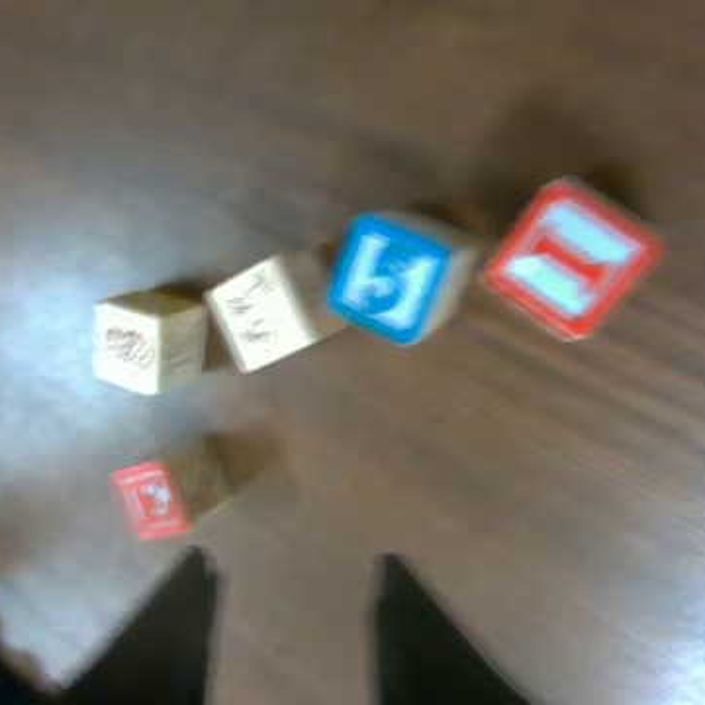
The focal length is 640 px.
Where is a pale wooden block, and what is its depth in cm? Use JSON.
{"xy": [267, 302], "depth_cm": 20.2}
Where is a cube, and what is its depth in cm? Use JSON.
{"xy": [149, 322], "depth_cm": 22.9}
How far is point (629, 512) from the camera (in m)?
0.193
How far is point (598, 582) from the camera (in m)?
0.203
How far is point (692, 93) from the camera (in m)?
0.161
